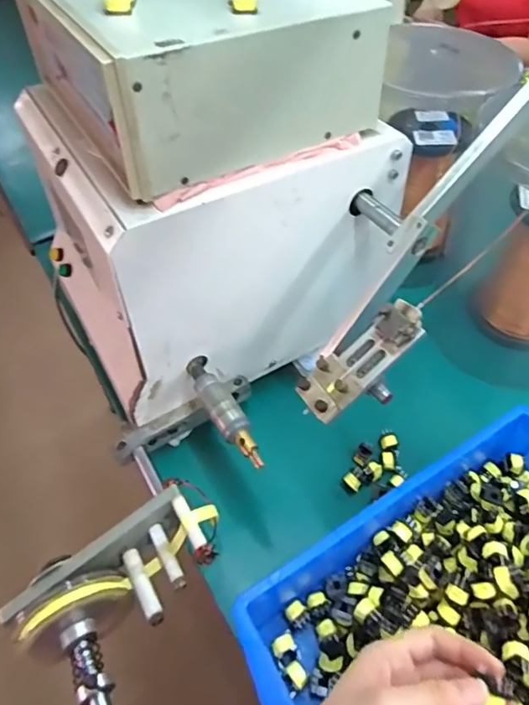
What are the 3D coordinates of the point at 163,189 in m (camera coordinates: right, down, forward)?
(-0.080, -0.132, 0.415)

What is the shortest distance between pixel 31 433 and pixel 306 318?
140.6cm

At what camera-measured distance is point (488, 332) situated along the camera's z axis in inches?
28.63

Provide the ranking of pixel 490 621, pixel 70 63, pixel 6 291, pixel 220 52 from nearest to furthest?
1. pixel 220 52
2. pixel 490 621
3. pixel 70 63
4. pixel 6 291

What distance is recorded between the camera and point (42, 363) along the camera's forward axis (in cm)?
175.3

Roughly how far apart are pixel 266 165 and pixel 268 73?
0.255ft

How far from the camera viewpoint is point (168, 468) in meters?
0.609

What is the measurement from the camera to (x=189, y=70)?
0.362 metres

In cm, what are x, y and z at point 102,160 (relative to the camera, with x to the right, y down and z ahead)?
(-13.7, -16.6, 44.4)

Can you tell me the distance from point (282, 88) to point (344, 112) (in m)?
0.072

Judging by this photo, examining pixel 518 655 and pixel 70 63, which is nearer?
pixel 518 655

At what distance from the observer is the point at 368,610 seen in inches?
18.02

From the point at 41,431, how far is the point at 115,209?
150.4 cm

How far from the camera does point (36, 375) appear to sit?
1739 mm

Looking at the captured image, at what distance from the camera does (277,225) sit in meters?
0.479

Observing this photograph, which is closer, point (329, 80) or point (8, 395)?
point (329, 80)

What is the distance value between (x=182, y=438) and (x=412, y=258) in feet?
1.093

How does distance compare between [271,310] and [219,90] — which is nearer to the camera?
[219,90]

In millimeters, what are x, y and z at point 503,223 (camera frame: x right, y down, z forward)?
(291, -158, 604)

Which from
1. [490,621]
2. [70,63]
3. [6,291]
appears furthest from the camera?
[6,291]

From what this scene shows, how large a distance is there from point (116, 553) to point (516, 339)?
564mm

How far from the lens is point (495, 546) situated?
1.436 feet

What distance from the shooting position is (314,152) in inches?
18.19
